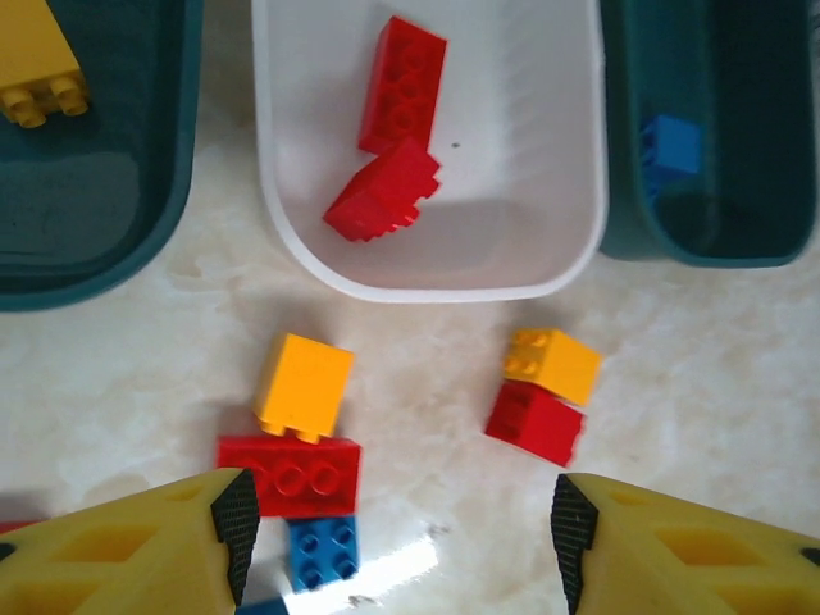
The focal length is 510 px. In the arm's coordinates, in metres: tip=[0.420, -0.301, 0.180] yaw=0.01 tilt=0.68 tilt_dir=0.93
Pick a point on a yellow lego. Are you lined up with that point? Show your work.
Yellow lego: at (305, 372)
Where the gripper would land if it went straight down: (267, 412)
Gap right in the picture ≈ 0.016 m
Gap up in the picture ≈ 0.017 m
Picture right, in the arm's axes = (cos(yaw), sin(yaw)) = (cos(0.01), sin(0.01)) = (1.000, 0.010)
Picture up, in the arm's axes = (-sin(yaw), cos(yaw)) = (-0.010, 1.000)
Move = gap right × picture right + gap up × picture up = 0.016 × (1.000, 0.010) + 0.017 × (-0.010, 1.000) = (0.016, 0.017) m
Target = tip + move = (0.420, -0.301) + (0.016, 0.017) = (0.436, -0.284) m
Distance to move = √(0.016² + 0.017²) = 0.023 m
Lined up (within 0.02 m)? 0.023 ≥ 0.02, so no
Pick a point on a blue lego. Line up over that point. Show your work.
Blue lego: at (323, 543)
Where the gripper would land if it went straight down: (267, 412)
Gap right in the picture ≈ 0.029 m
Gap up in the picture ≈ -0.062 m
Picture right, in the arm's axes = (cos(yaw), sin(yaw)) = (cos(0.01), sin(0.01)) = (1.000, 0.010)
Picture up, in the arm's axes = (-sin(yaw), cos(yaw)) = (-0.010, 1.000)
Move = gap right × picture right + gap up × picture up = 0.029 × (1.000, 0.010) + (-0.062) × (-0.010, 1.000) = (0.030, -0.062) m
Target = tip + move = (0.420, -0.301) + (0.030, -0.062) = (0.450, -0.363) m
Distance to move = √(0.030² + (-0.062)²) = 0.069 m
Lined up before the move (within 0.02 m)? 0.069 ≥ 0.02, so no
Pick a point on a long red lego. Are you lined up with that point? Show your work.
Long red lego: at (305, 481)
Where the gripper would land if it went straight down: (267, 412)
Gap right in the picture ≈ 0.020 m
Gap up in the picture ≈ -0.033 m
Picture right, in the arm's axes = (cos(yaw), sin(yaw)) = (cos(0.01), sin(0.01)) = (1.000, 0.010)
Picture up, in the arm's axes = (-sin(yaw), cos(yaw)) = (-0.010, 1.000)
Move = gap right × picture right + gap up × picture up = 0.020 × (1.000, 0.010) + (-0.033) × (-0.010, 1.000) = (0.020, -0.033) m
Target = tip + move = (0.420, -0.301) + (0.020, -0.033) = (0.440, -0.334) m
Distance to move = √(0.020² + (-0.033)²) = 0.039 m
Lined up (within 0.02 m)? 0.039 ≥ 0.02, so no
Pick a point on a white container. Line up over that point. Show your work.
White container: at (510, 227)
Where the gripper would land if it went straight down: (267, 412)
Gap right in the picture ≈ 0.138 m
Gap up in the picture ≈ 0.097 m
Picture right, in the arm's axes = (cos(yaw), sin(yaw)) = (cos(0.01), sin(0.01)) = (1.000, 0.010)
Picture up, in the arm's axes = (-sin(yaw), cos(yaw)) = (-0.010, 1.000)
Move = gap right × picture right + gap up × picture up = 0.138 × (1.000, 0.010) + 0.097 × (-0.010, 1.000) = (0.137, 0.098) m
Target = tip + move = (0.420, -0.301) + (0.137, 0.098) = (0.557, -0.203) m
Distance to move = √(0.137² + 0.098²) = 0.168 m
Lined up before the move (within 0.02 m)? 0.168 ≥ 0.02, so no
